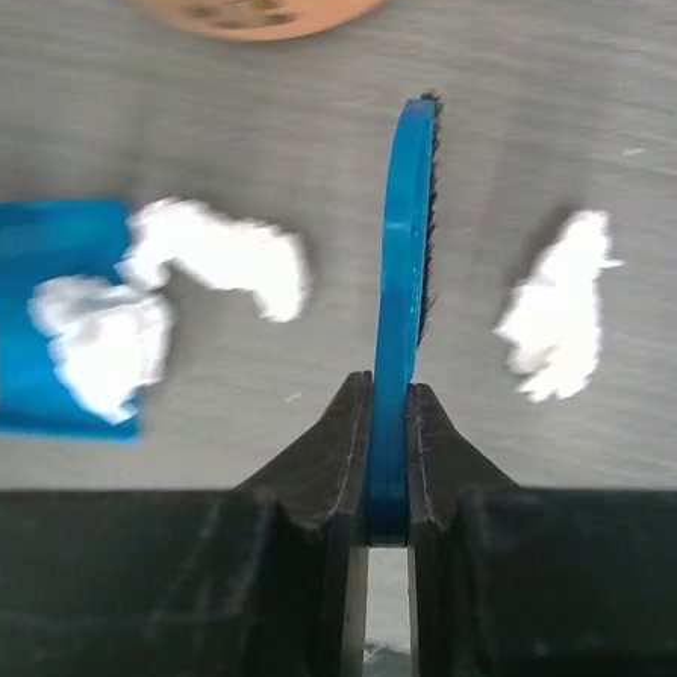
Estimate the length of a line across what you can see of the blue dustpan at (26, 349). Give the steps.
Real size ≈ 12.3 cm
Edge pixels: (20, 204), (30, 434)
Size in the image = sqrt((30 - 20)^2 + (434 - 204)^2) = 230 px
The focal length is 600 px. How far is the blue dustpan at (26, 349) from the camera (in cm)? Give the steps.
Distance from the camera = focal length * real size / size in the image = 600 * 12.3 / 230 = 32.1 cm
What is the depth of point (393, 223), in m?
0.141
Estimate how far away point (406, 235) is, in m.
0.140
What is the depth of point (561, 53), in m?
0.282
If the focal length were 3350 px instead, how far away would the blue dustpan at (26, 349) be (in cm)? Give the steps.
Distance from the camera = focal length * real size / size in the image = 3350 * 12.3 / 230 = 179.2 cm
